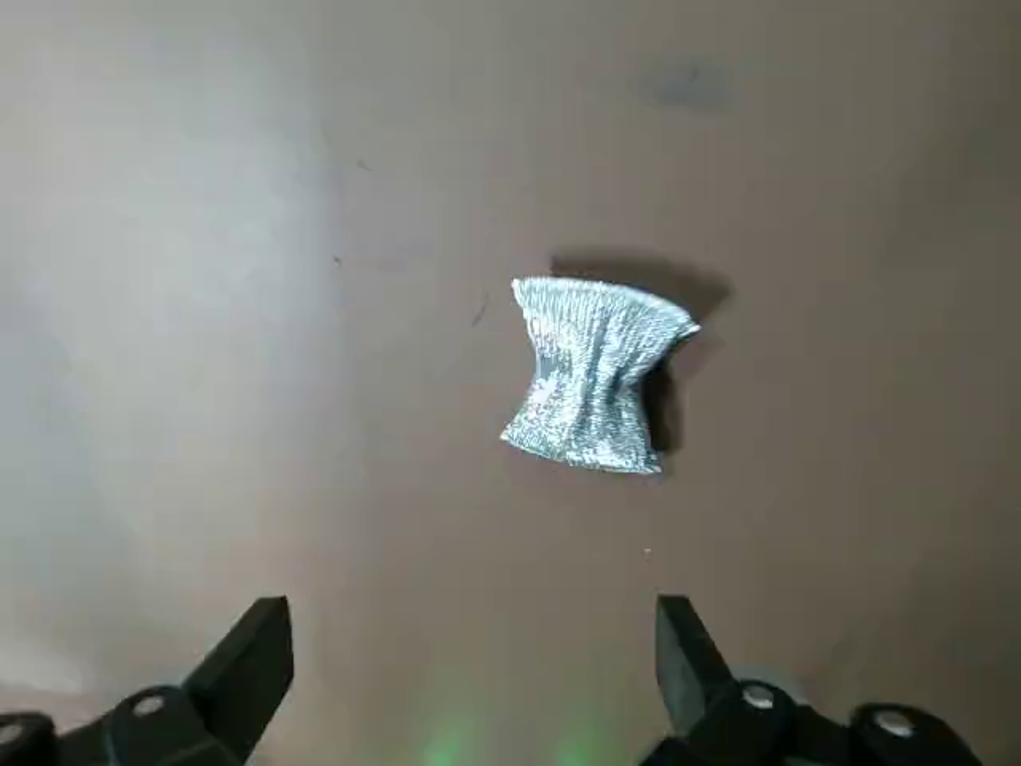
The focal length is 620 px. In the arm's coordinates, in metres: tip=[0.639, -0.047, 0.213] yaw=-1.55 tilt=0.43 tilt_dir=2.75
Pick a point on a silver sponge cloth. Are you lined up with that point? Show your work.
Silver sponge cloth: pixel (597, 334)
Going straight down, the gripper lands at: (563, 309)
Error right in the image ≈ 0.019 m
Error up in the image ≈ -0.011 m
Image right, in the arm's axes = (cos(yaw), sin(yaw)) = (cos(-1.55), sin(-1.55)) = (0.021, -1.000)
Image up, in the arm's axes = (-sin(yaw), cos(yaw)) = (1.000, 0.021)
Move = error right × image right + error up × image up = 0.019 × (0.021, -1.000) + (-0.011) × (1.000, 0.021) = (-0.011, -0.019) m
Target = tip + move = (0.639, -0.047) + (-0.011, -0.019) = (0.628, -0.066) m
Distance to move = √((-0.011)² + (-0.019)²) = 0.022 m
Lined up (within 0.02 m)? 0.022 ≥ 0.02, so no
